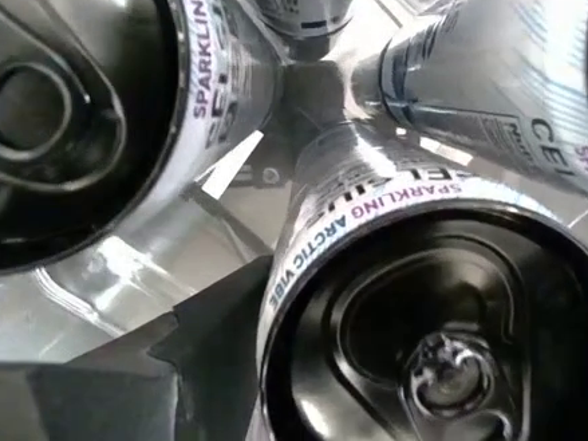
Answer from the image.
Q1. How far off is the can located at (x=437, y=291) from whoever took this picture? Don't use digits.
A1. Six centimetres

